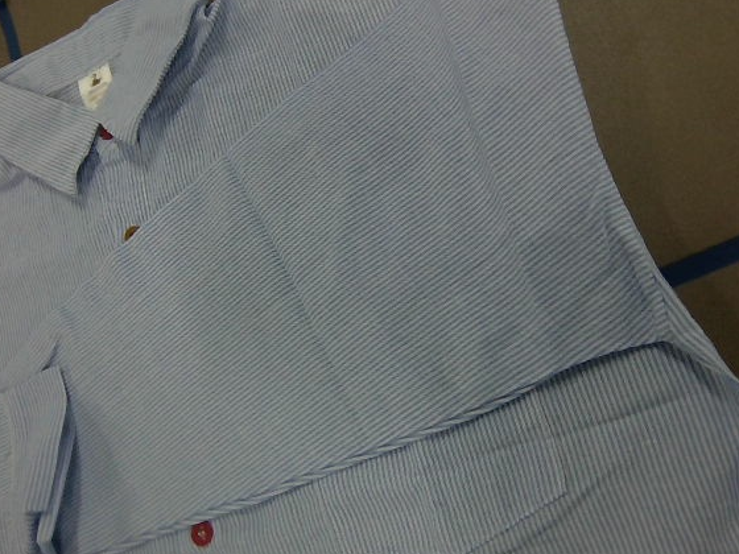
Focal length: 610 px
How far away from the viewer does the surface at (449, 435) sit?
roughly 28.0 cm

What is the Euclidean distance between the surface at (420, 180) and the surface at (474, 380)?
roughly 10.1 cm

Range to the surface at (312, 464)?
roughly 29.5 cm

